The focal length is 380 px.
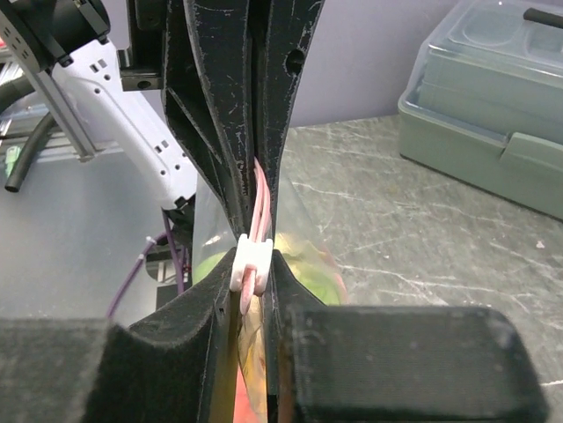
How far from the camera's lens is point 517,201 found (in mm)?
599

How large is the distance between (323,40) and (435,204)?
0.33 m

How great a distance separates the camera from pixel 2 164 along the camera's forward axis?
0.74 meters

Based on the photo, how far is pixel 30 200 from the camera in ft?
2.23

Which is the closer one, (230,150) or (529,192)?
(230,150)

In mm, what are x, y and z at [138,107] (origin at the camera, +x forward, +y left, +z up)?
(420, 160, 116)

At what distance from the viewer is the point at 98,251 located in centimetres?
60.1

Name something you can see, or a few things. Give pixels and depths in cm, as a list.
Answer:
- white slider (252, 262): 12.4 cm

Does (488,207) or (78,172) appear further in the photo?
(78,172)

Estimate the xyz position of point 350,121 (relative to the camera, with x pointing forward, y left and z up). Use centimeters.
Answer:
(75.7, -13.6, 17.8)

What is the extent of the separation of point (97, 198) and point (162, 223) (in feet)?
0.48

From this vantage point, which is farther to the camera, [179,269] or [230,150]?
[179,269]

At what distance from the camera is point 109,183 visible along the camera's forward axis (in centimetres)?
69.1

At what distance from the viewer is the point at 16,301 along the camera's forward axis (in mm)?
557

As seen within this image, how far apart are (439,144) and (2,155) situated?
0.83 metres

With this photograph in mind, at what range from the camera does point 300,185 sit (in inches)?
26.04

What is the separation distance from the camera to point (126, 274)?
57.1cm

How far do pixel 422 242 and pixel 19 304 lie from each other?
1.998ft
